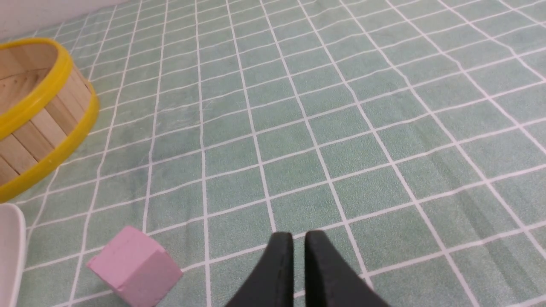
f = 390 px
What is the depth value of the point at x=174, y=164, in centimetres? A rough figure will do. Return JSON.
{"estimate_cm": 35}
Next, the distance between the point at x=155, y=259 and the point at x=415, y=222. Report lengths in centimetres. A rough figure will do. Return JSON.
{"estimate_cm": 17}
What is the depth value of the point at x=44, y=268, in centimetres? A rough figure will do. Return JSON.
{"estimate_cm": 30}
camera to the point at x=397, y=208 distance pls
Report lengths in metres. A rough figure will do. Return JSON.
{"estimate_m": 0.27}
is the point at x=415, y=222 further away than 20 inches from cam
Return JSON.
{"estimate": false}
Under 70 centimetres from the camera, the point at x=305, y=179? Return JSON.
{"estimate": true}
